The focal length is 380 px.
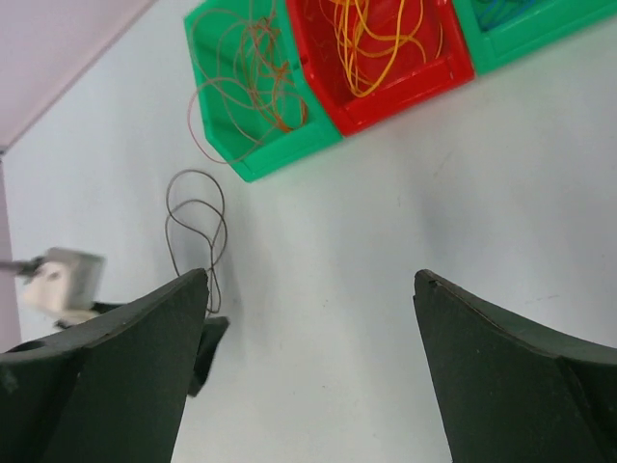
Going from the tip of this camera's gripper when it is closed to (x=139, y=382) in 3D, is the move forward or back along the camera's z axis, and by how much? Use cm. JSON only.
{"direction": "back", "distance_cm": 5.9}

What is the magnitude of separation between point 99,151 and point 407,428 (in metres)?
0.604

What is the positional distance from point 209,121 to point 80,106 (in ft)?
1.409

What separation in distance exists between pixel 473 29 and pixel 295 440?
16.34 inches

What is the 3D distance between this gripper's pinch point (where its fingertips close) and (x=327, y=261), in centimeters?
24.0

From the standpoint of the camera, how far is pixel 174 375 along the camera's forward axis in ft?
0.374

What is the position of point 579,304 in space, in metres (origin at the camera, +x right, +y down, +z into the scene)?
(0.198, 0.052, 0.276)

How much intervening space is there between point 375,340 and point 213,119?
270mm

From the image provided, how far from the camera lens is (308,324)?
1.309 feet

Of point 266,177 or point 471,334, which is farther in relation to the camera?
point 266,177

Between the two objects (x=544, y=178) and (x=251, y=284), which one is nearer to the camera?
(x=544, y=178)

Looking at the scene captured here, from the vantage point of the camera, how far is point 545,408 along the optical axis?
65 mm

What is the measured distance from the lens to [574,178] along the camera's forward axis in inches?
11.06

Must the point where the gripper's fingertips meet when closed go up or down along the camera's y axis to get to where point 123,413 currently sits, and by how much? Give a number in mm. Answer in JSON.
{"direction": "down", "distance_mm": 23}

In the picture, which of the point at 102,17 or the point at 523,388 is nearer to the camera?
the point at 523,388

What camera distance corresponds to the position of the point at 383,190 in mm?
359

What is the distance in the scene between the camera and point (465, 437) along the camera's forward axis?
10.0 cm

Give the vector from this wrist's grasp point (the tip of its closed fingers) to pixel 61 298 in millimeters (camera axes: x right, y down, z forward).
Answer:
(-174, 28, 110)

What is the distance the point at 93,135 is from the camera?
2.055 feet

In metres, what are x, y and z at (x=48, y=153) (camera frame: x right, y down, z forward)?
(-0.501, -0.152, 0.707)

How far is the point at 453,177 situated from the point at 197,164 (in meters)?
0.323

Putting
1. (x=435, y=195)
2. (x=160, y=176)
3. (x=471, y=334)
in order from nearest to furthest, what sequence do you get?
(x=471, y=334)
(x=435, y=195)
(x=160, y=176)

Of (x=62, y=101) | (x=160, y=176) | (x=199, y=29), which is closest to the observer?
(x=199, y=29)

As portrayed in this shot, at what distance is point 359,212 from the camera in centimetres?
37.2

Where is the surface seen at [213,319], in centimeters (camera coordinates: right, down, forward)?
(-10.2, 8.8, 38.6)

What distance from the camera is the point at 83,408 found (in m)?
0.069

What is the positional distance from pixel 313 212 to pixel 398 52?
0.173 metres
